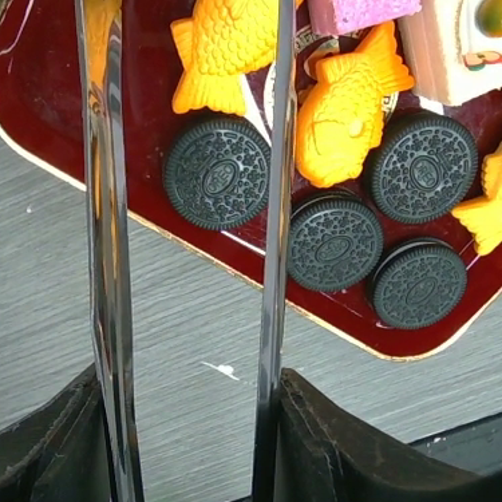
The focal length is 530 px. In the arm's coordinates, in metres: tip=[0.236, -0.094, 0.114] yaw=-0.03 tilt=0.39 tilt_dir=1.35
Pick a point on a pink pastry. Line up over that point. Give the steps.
Pink pastry: pixel (343, 10)
Spot straight below the gripper: (178, 239)
Error right in the picture ≈ 0.052 m
Error up in the picture ≈ 0.092 m
Picture right, in the arm's axes = (cos(yaw), sin(yaw)) = (cos(-0.03), sin(-0.03)) = (1.000, -0.030)
Picture up, in the arm's axes = (-sin(yaw), cos(yaw)) = (0.030, 1.000)
Move = error right × picture right + error up × picture up = 0.052 × (1.000, -0.030) + 0.092 × (0.030, 1.000) = (0.055, 0.090) m
Goal = tip + move = (0.236, -0.094) + (0.055, 0.090) = (0.291, -0.004) m
Length of the move = √(0.055² + 0.090²) = 0.105 m
Lined up to begin with (within 0.02 m)? 0.105 ≥ 0.02, so no
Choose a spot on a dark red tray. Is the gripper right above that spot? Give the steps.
Dark red tray: pixel (27, 67)
Spot straight below the gripper: (178, 239)
Error right in the picture ≈ -0.056 m
Error up in the picture ≈ 0.072 m
Picture right, in the arm's axes = (cos(yaw), sin(yaw)) = (cos(-0.03), sin(-0.03)) = (1.000, -0.030)
Picture up, in the arm's axes = (-sin(yaw), cos(yaw)) = (0.030, 1.000)
Move = error right × picture right + error up × picture up = -0.056 × (1.000, -0.030) + 0.072 × (0.030, 1.000) = (-0.054, 0.074) m
Goal = tip + move = (0.236, -0.094) + (-0.054, 0.074) = (0.182, -0.020) m
Length of the move = √((-0.054)² + 0.074²) = 0.092 m
Lined up (within 0.02 m)? 0.092 ≥ 0.02, so no
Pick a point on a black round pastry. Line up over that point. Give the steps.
Black round pastry: pixel (218, 163)
Spot straight below the gripper: (178, 239)
Error right in the picture ≈ 0.016 m
Error up in the picture ≈ 0.037 m
Picture right, in the arm's axes = (cos(yaw), sin(yaw)) = (cos(-0.03), sin(-0.03)) = (1.000, -0.030)
Picture up, in the arm's axes = (-sin(yaw), cos(yaw)) = (0.030, 1.000)
Move = error right × picture right + error up × picture up = 0.016 × (1.000, -0.030) + 0.037 × (0.030, 1.000) = (0.017, 0.037) m
Goal = tip + move = (0.236, -0.094) + (0.017, 0.037) = (0.253, -0.057) m
Length of the move = √(0.017² + 0.037²) = 0.041 m
Lined up to begin with (within 0.02 m)? 0.041 ≥ 0.02, so no
